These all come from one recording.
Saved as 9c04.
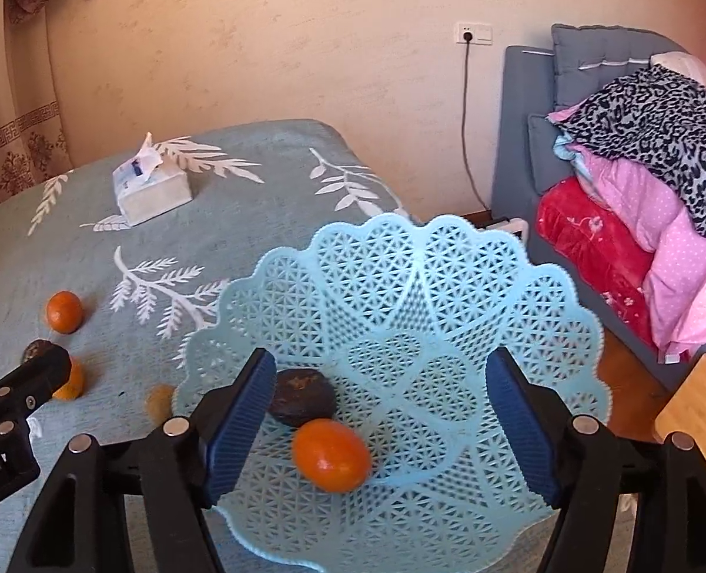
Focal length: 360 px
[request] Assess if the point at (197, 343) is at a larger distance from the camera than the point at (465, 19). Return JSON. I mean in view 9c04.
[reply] {"result": false}
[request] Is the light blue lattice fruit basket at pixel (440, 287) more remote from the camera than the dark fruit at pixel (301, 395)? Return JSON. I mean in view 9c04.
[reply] {"result": true}
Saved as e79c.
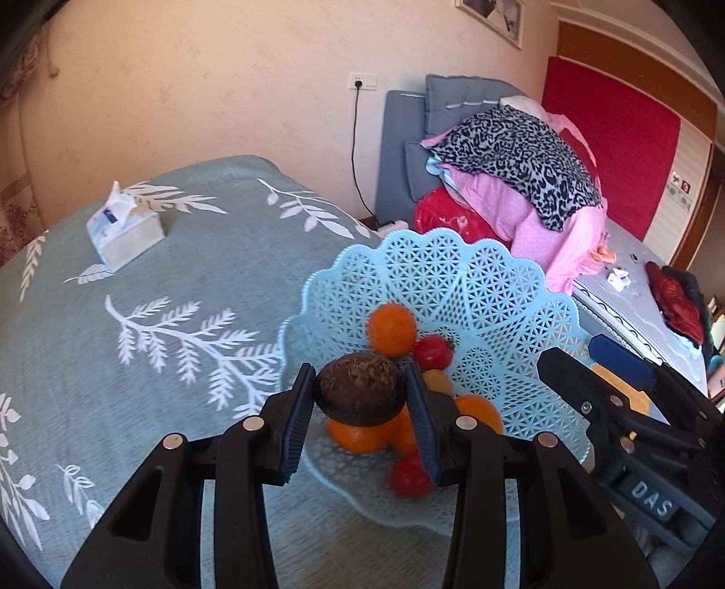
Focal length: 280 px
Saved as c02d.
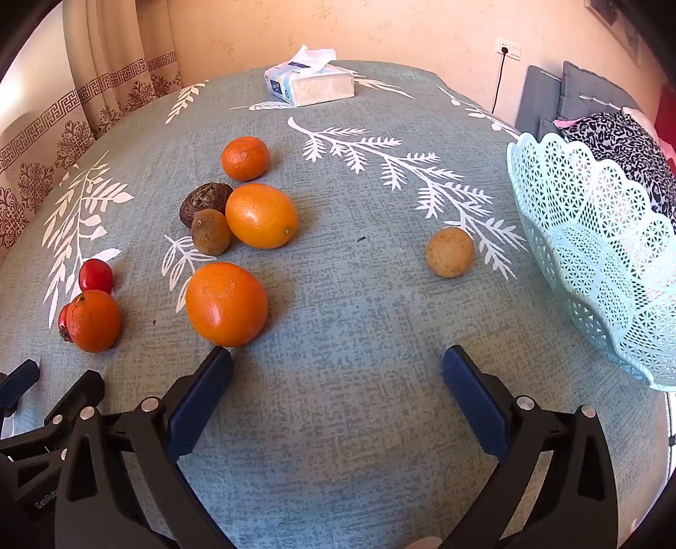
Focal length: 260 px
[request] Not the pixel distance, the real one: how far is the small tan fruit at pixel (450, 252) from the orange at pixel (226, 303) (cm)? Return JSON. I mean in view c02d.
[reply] {"result_cm": 10.6}
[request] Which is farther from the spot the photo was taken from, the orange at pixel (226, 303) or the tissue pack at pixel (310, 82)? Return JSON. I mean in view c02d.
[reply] {"result": "tissue pack"}
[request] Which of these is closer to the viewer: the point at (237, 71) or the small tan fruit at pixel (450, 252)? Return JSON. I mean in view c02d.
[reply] {"result": "small tan fruit at pixel (450, 252)"}
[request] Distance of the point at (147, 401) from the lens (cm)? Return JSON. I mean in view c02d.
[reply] {"result_cm": 6.2}
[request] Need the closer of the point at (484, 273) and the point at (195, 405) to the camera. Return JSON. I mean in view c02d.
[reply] {"result": "point at (195, 405)"}
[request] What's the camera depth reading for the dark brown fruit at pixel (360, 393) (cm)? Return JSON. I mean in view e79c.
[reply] {"result_cm": 10.7}
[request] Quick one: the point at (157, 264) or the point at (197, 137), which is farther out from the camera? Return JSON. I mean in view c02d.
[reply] {"result": "point at (197, 137)"}
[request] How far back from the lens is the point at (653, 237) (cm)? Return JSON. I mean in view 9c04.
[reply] {"result_cm": 82.0}
